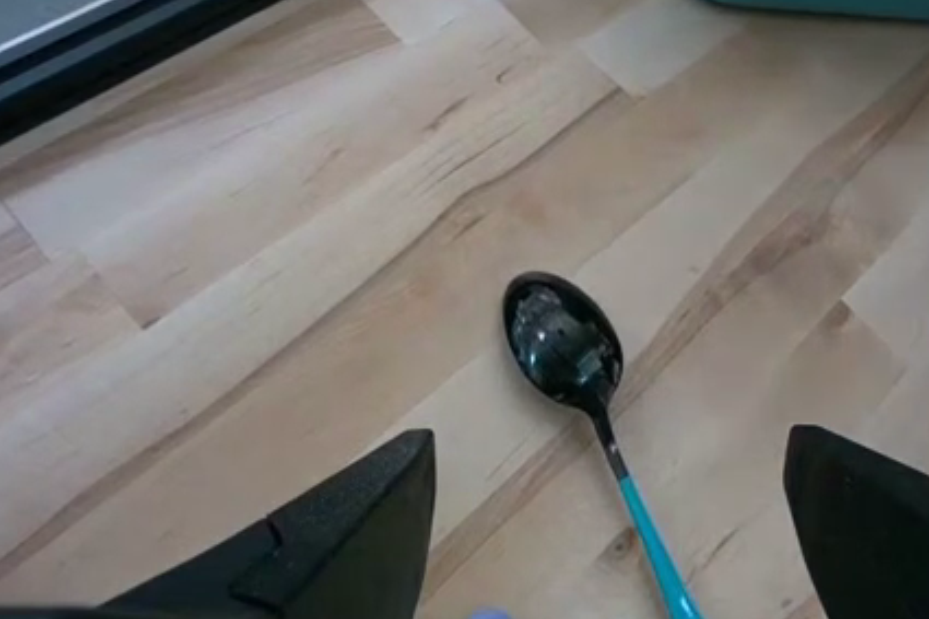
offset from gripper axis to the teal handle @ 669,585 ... right 34 mm / down 121 mm
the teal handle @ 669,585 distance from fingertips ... 172 mm
